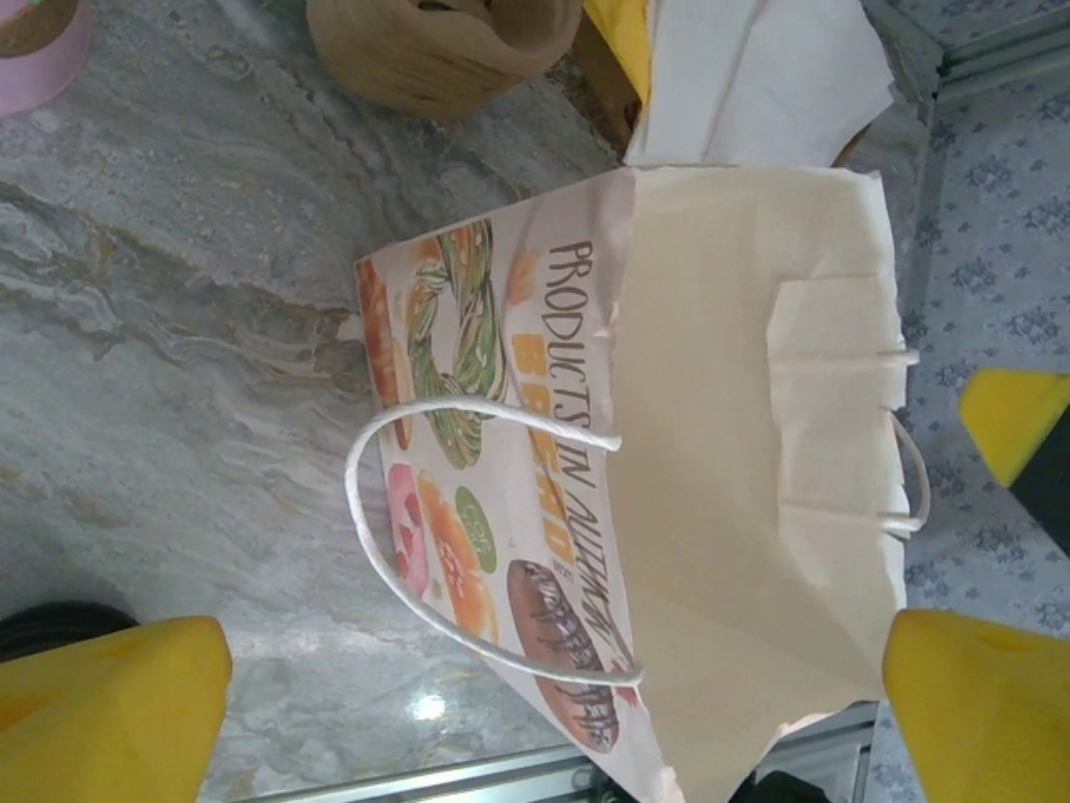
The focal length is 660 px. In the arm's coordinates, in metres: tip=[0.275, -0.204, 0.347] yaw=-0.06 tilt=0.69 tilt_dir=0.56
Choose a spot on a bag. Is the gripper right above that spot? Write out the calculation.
Bag: at (763, 459)
Where the gripper would land: (228, 435)
Offset right in the picture ≈ 0.185 m
Offset up in the picture ≈ -0.003 m
Picture right, in the arm's axes = (cos(yaw), sin(yaw)) = (cos(-0.06), sin(-0.06)) = (0.998, -0.060)
Picture up, in the arm's axes = (-sin(yaw), cos(yaw)) = (0.060, 0.998)
Move = offset right · picture right + offset up · picture up = 0.185 · (0.998, -0.060) + (-0.003) · (0.060, 0.998) = (0.184, -0.014) m
New position = tip + move = (0.275, -0.204) + (0.184, -0.014) = (0.459, -0.218) m
Length of the move = √(0.184² + (-0.014)²) = 0.185 m
Lined up (within 0.02 m)? 0.185 ≥ 0.02, so no
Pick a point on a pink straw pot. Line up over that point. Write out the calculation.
Pink straw pot: at (35, 76)
Where the gripper would land: (228, 435)
Offset right in the picture ≈ -0.076 m
Offset up in the picture ≈ 0.166 m
Picture right, in the arm's axes = (cos(yaw), sin(yaw)) = (cos(-0.06), sin(-0.06)) = (0.998, -0.060)
Picture up, in the arm's axes = (-sin(yaw), cos(yaw)) = (0.060, 0.998)
Move = offset right · picture right + offset up · picture up = -0.076 · (0.998, -0.060) + 0.166 · (0.060, 0.998) = (-0.066, 0.170) m
New position = tip + move = (0.275, -0.204) + (-0.066, 0.170) = (0.209, -0.034) m
Length of the move = √((-0.066)² + 0.170²) = 0.182 m
Already lined up (within 0.02 m)? 0.182 ≥ 0.02, so no
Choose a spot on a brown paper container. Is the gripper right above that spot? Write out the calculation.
Brown paper container: at (437, 59)
Where the gripper would land: (228, 435)
Offset right in the picture ≈ 0.076 m
Offset up in the picture ≈ 0.178 m
Picture right, in the arm's axes = (cos(yaw), sin(yaw)) = (cos(-0.06), sin(-0.06)) = (0.998, -0.060)
Picture up, in the arm's axes = (-sin(yaw), cos(yaw)) = (0.060, 0.998)
Move = offset right · picture right + offset up · picture up = 0.076 · (0.998, -0.060) + 0.178 · (0.060, 0.998) = (0.087, 0.173) m
New position = tip + move = (0.275, -0.204) + (0.087, 0.173) = (0.362, -0.031) m
Length of the move = √(0.087² + 0.173²) = 0.194 m
Lined up (within 0.02 m)? 0.194 ≥ 0.02, so no
